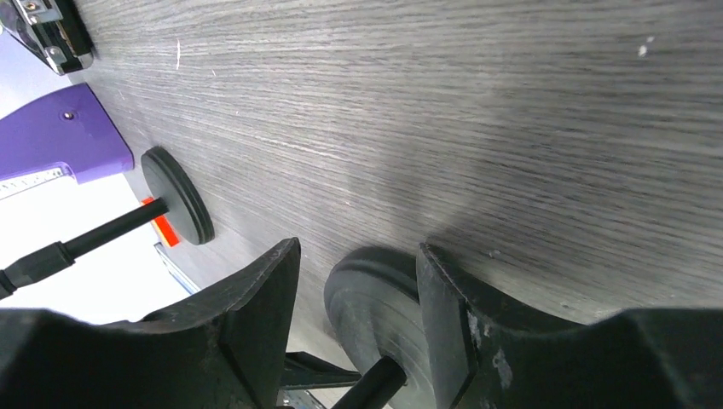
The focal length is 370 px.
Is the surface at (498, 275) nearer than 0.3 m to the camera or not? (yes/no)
yes

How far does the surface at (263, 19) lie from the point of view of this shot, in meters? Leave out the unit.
0.148

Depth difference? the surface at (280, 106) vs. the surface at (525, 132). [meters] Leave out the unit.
0.076

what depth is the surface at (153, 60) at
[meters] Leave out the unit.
0.256

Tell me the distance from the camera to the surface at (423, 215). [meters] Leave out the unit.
0.140

